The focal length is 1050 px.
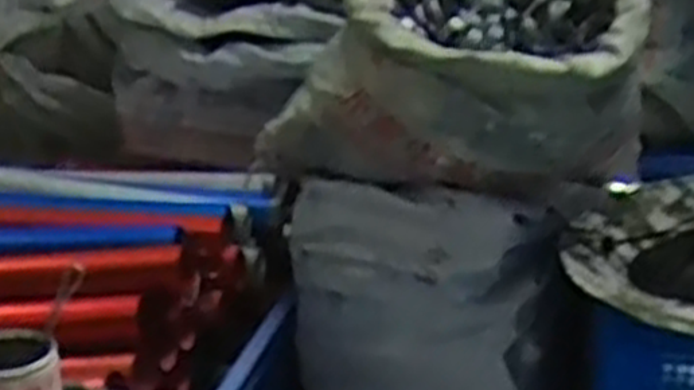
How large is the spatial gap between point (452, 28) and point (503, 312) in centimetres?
34.9

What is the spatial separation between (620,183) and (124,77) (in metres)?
0.72

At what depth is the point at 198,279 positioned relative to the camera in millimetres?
1230

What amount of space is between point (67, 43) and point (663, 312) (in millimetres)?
1149

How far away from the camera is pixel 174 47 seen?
1480 millimetres

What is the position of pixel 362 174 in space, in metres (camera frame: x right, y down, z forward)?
(0.018, -0.024, 1.236)

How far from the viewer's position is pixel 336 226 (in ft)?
4.07

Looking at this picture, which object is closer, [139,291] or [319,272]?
[139,291]

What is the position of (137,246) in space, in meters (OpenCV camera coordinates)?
(-0.229, 0.057, 1.168)

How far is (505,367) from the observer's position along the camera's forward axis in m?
1.19

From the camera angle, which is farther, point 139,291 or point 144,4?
point 144,4

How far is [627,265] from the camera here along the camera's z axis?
1.12 meters

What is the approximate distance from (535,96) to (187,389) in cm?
49.6

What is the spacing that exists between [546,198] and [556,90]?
0.14 meters

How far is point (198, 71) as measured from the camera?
1461 mm

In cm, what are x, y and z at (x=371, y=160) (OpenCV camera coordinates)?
(2.9, -4.0, 121.8)

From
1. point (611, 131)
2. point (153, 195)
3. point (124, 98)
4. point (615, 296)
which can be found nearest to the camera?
point (615, 296)

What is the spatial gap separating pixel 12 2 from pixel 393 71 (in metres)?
0.76

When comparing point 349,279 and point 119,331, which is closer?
point 119,331

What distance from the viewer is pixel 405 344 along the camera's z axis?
123.6 centimetres

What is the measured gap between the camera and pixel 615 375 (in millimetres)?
1104

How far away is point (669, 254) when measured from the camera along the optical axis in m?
1.10

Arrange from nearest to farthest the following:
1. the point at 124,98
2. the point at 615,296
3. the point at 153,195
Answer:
the point at 615,296 < the point at 153,195 < the point at 124,98
